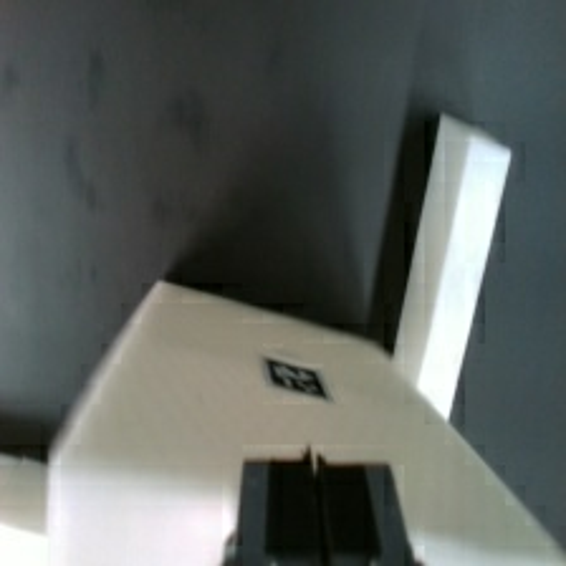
Input: Could you tell me how far apart pixel column 74, row 132 and pixel column 387, row 317 really are?
A) 11.5 centimeters
B) 7.8 centimeters
C) 5.3 centimeters
D) 16.8 centimeters
Output: D
Input: Camera distance of pixel column 390, row 233?
A) 21.3 centimeters
B) 11.4 centimeters
Output: A
Input: i need the depth for pixel column 387, row 317
A) 48.0 centimeters
B) 22.4 centimeters
C) 10.4 centimeters
Output: B
Input: how far away is pixel column 463, row 420 from the camera in this shot
A) 24.4 centimeters
B) 17.1 centimeters
Output: A
Input: How far is pixel column 175, row 223 from pixel column 155, row 170?
Output: 1.7 centimeters.
Input: Pixel column 155, row 170 is how far from the camera?
A) 52.0 centimeters
B) 19.6 centimeters
C) 31.9 centimeters
D) 84.9 centimeters
Output: B
Input: Estimate the real-world distance between pixel column 188, row 104 and pixel column 390, row 233.
A) 11.0 centimeters
B) 6.0 centimeters
Output: A
